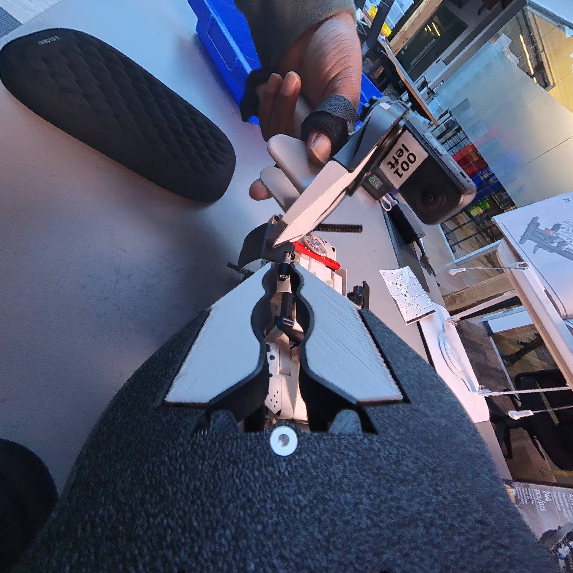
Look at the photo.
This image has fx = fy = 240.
From the lens, the point at (x=126, y=114) is about 21.4 cm away.
From the lens, the point at (x=66, y=368) is about 13.8 cm away.
From the lens, the point at (x=475, y=370) is about 239.2 cm away.
From the lens, the point at (x=547, y=190) is about 313.2 cm away.
From the lens, the point at (x=310, y=151) is about 15.5 cm away.
From the lens, the point at (x=231, y=443) is about 5.1 cm away.
In camera coordinates, the point at (x=563, y=456) has a depth of 143.9 cm.
In the real scene, the point at (x=563, y=456) and the point at (x=231, y=443) are separated by 238.7 cm, point to point.
